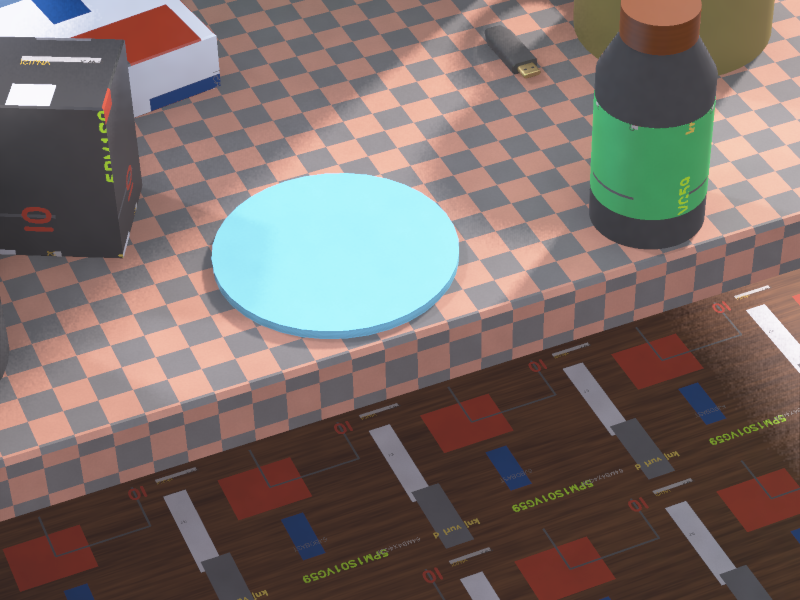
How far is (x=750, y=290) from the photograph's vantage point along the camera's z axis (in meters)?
1.785

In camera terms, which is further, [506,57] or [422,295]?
[506,57]

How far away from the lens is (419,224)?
0.871 m

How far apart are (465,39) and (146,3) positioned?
142 millimetres

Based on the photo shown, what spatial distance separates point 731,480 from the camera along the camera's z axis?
162.3 cm

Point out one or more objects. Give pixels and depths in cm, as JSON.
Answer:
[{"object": "plug", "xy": [512, 51], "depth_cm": 95.7}, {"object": "coaster", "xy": [335, 256], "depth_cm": 85.7}]

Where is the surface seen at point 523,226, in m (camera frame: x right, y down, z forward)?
(0.049, -0.029, 0.875)

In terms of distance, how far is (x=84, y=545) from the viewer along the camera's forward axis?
158.7 centimetres

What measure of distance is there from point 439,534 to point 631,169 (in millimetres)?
783

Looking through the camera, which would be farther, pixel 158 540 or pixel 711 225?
pixel 158 540

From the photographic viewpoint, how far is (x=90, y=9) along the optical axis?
94.9 centimetres

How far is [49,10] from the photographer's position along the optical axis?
949mm

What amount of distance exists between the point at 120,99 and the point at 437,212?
134mm

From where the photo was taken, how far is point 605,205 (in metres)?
0.859

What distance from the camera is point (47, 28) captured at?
93.9 centimetres

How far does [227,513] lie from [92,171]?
0.799m

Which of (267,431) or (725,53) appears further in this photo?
(725,53)

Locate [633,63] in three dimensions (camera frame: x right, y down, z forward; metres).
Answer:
(0.087, -0.088, 0.817)
